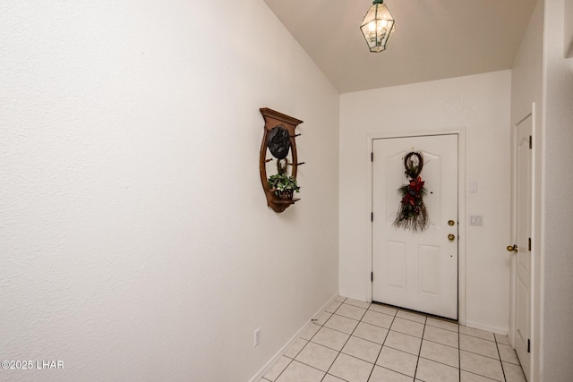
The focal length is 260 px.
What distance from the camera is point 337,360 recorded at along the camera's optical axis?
6.95 ft

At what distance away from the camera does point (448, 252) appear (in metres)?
2.82

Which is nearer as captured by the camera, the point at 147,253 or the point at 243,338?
the point at 147,253

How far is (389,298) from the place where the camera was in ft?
10.2

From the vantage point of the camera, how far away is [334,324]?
8.80 ft

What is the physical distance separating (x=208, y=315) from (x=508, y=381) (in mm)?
2220

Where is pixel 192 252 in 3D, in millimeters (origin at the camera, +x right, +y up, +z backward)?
(-484, -320, -1362)

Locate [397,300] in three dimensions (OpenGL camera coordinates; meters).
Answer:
(1.30, -1.27, -3.06)

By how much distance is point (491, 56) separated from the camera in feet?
7.77

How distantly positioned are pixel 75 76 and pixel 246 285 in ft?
4.61

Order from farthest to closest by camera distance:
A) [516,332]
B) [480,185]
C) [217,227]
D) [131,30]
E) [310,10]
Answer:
1. [480,185]
2. [516,332]
3. [310,10]
4. [217,227]
5. [131,30]

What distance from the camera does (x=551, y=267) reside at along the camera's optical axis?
5.03 ft

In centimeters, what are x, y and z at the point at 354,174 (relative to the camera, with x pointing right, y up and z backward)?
(85, 21, -329)

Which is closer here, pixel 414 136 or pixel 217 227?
pixel 217 227

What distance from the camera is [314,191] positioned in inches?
107

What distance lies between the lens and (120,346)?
3.41ft

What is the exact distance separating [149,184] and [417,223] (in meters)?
2.76

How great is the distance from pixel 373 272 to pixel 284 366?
64.2 inches

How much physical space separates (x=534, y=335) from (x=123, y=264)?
2.39 metres

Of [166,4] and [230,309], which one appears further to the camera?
[230,309]

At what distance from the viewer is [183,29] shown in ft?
4.26

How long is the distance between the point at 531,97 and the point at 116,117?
256 centimetres

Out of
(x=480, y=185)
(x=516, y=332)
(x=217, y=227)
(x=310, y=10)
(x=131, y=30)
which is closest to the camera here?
(x=131, y=30)
